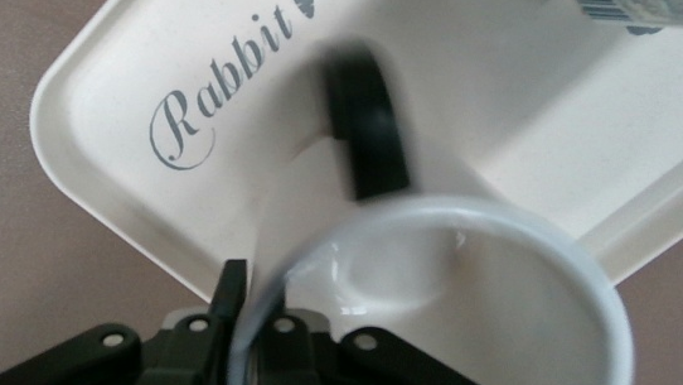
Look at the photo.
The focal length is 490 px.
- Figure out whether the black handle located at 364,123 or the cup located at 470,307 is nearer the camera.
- The black handle
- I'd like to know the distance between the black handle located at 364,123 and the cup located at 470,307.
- About 10.9 centimeters
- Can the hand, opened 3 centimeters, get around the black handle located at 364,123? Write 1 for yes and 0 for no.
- 1
